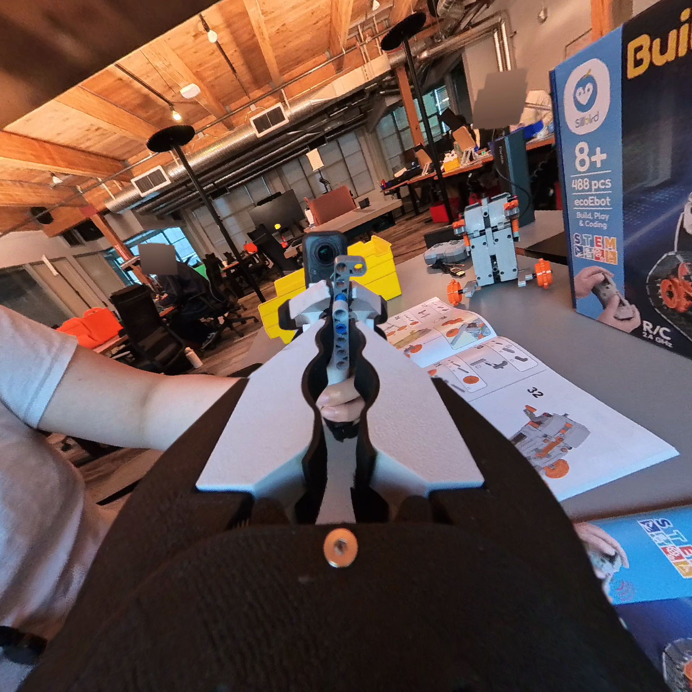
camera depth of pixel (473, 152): 3.04 metres
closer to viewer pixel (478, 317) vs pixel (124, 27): pixel (478, 317)
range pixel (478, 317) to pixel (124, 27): 3.67 metres
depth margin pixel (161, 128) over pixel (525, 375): 4.72 metres
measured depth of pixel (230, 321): 3.84 metres
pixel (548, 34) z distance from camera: 4.64 metres
